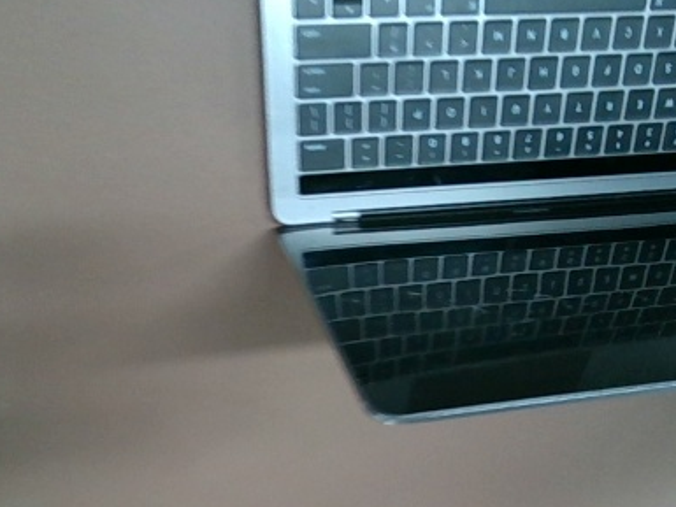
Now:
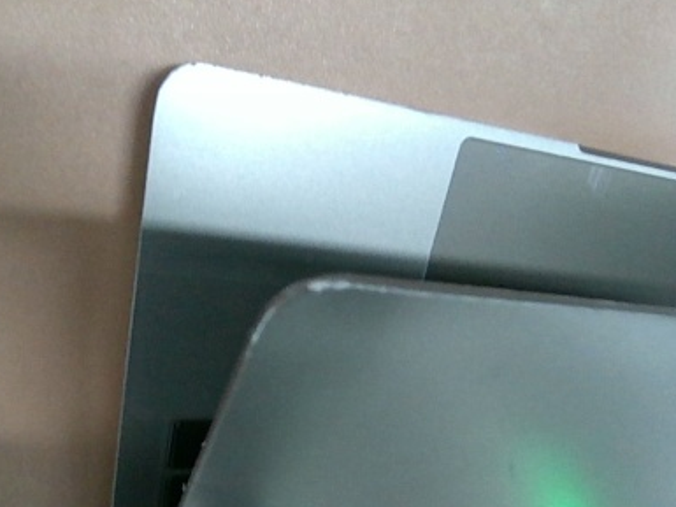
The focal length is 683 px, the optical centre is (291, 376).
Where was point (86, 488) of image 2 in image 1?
[250, 45]
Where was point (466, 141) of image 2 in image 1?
out of view
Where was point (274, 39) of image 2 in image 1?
out of view
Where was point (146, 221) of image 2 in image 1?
out of view
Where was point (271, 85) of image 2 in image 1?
out of view
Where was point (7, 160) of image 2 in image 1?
out of view
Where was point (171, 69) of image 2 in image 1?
out of view
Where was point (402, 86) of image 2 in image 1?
out of view
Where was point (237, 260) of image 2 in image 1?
out of view
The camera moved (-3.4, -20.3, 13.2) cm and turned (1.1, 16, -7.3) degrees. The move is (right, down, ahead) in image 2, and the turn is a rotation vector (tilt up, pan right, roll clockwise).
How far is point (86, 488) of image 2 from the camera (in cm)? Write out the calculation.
In image 1: (250, 45)
Lens distortion: small
Corrected for the turn = (250, 45) rotated by (-1.1, -16, 7.3) degrees = (97, 30)
Shift in y = 30 − 488 = -458 px
Pixels from centre = 30 − 376 = -346 px
Depth = (focal length × move down − pixels from centre × move ahead) / shift = (683 × (-20.3) − (-346) × 13.2) / (-458) = (-13864.9 − (-4567.2)) / (-458) = -9297.7 / (-458) = 20.3 cm
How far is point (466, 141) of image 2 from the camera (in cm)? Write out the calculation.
In image 1: out of view, so can't triangulate
Depth ≈ 19.0 cm
